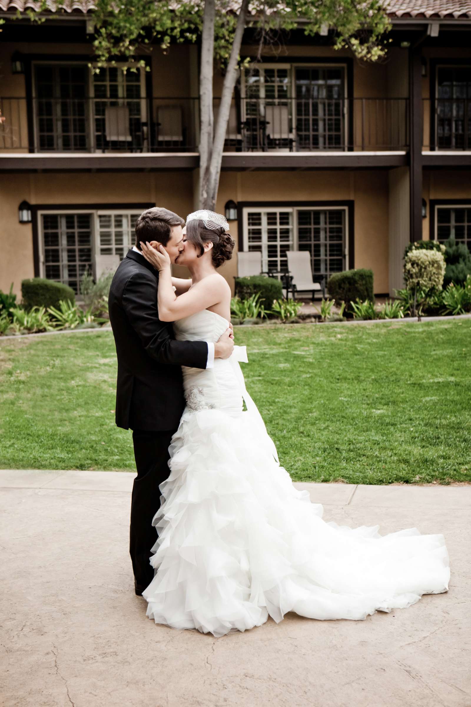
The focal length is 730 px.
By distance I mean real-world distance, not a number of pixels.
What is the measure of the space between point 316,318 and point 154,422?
9.21m

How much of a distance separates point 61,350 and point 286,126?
8.75m

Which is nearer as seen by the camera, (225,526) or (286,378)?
(225,526)

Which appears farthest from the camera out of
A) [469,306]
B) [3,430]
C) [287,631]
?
[469,306]

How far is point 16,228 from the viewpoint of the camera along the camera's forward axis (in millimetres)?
15875

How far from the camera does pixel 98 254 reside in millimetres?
16438

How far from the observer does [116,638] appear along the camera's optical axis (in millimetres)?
3055

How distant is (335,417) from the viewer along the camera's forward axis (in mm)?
6926

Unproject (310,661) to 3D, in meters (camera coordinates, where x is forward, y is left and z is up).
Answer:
(2.83, -0.29, -1.18)

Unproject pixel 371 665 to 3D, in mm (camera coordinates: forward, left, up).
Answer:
(2775, -512, -1178)

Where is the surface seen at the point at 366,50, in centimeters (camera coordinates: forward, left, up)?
(1499, -268, 618)

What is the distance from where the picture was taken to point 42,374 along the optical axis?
8.95 metres

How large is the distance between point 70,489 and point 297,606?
8.05ft

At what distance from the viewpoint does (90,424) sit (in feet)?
23.1

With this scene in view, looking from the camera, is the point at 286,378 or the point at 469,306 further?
the point at 469,306

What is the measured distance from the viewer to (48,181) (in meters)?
15.8

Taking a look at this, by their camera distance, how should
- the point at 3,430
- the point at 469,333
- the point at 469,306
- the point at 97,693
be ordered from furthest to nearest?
the point at 469,306
the point at 469,333
the point at 3,430
the point at 97,693

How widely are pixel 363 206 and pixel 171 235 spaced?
46.8 ft

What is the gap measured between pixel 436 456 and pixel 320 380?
275cm

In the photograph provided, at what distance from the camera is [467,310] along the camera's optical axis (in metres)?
12.5

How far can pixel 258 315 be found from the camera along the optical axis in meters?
12.5

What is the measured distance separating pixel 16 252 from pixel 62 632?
1385 centimetres

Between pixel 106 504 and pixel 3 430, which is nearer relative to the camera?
pixel 106 504
